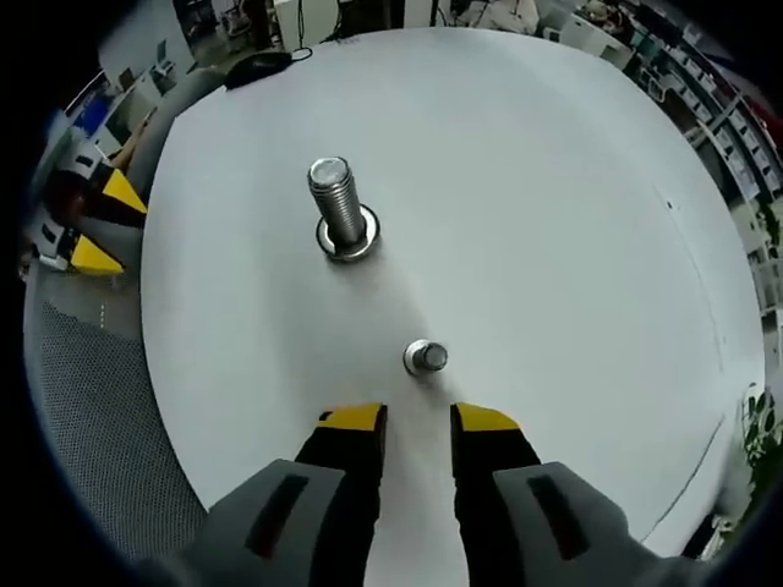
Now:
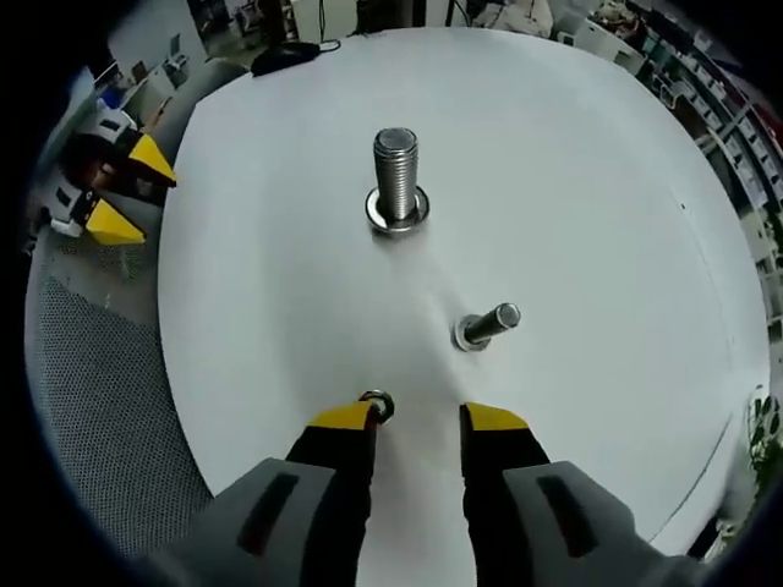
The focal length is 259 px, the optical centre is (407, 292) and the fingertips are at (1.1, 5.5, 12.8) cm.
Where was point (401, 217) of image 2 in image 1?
[351, 242]
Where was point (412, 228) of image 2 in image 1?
[363, 252]
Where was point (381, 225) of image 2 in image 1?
[331, 252]
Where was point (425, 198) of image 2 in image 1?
[374, 220]
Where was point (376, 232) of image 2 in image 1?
[329, 258]
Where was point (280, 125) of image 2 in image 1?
[249, 142]
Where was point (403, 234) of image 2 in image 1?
[355, 258]
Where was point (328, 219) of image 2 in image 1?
[287, 243]
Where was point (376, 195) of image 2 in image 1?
[324, 222]
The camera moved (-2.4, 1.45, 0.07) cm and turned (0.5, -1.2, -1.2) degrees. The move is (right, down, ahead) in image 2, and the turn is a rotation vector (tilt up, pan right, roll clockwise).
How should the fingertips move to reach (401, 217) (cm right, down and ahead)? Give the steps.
Match in image 1: (351, 242)
Lens distortion: small
Without the rotation = (351, 242) rotated by (-0.5, 1.2, 1.2) degrees = (358, 243)
Shift in x = 358 - 401 = -43 px
Pixels from centre = 358 - 407 = -49 px
Depth = (focal length * move right - pixels from centre * move ahead) / shift = (259 * (-2.4) - (-49) * 0.07) / (-43) = (-621.6 - (-3.43)) / (-43) = -618.17 / (-43) = 14.4 cm
Right of the camera = (x - centre x) * depth / focal length = (401 - 407) * 14.4 / 259 = -0.3 cm
Down from the camera = (y - centre y) * depth / focal length = (217 - 292) * 14.4 / 259 = -4.2 cm
Offset = (right, down, depth) - fingertips = (-0.3, -4.2, 14.4) - (1.1, 5.5, 12.8) = (-1.4, -9.7, 1.6) cm
Is that point where the fingertips would close? no
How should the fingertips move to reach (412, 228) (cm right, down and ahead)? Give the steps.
Match in image 1: (363, 252)
Lens distortion: small
Without the rotation = (363, 252) rotated by (-0.5, 1.2, 1.2) degrees = (369, 254)
Shift in x = 369 - 412 = -43 px
Pixels from centre = 369 - 407 = -38 px
Depth = (focal length * move right - pixels from centre * move ahead) / shift = (259 * (-2.4) - (-38) * 0.07) / (-43) = (-621.6 - (-2.66)) / (-43) = -618.94 / (-43) = 14.4 cm
Right of the camera = (x - centre x) * depth / focal length = (412 - 407) * 14.4 / 259 = 0.3 cm
Down from the camera = (y - centre y) * depth / focal length = (228 - 292) * 14.4 / 259 = -3.6 cm
Offset = (right, down, depth) - fingertips = (0.3, -3.6, 14.4) - (1.1, 5.5, 12.8) = (-0.8, -9.1, 1.6) cm
Is that point where the fingertips would close? no
